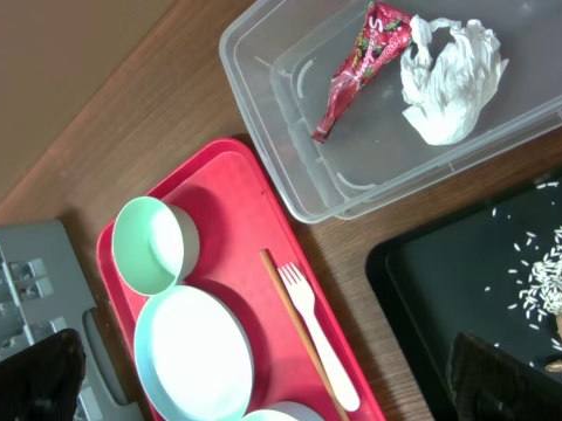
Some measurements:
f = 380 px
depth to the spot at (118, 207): 21.2 in
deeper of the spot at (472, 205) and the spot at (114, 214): the spot at (114, 214)
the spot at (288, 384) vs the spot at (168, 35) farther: the spot at (168, 35)
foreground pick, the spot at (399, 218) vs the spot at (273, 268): the spot at (399, 218)
